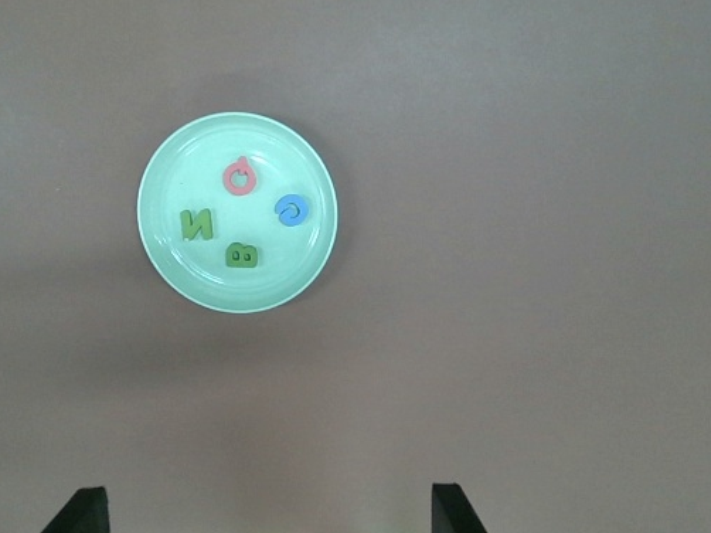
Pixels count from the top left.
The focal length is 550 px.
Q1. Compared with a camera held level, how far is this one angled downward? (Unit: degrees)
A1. 78°.

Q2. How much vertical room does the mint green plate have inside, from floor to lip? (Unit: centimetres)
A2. 1.9 cm.

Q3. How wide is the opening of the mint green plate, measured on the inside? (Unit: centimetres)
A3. 18.4 cm.

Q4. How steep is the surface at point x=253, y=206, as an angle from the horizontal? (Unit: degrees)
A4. 0°.

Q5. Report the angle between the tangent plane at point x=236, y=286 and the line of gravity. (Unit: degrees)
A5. 69°.

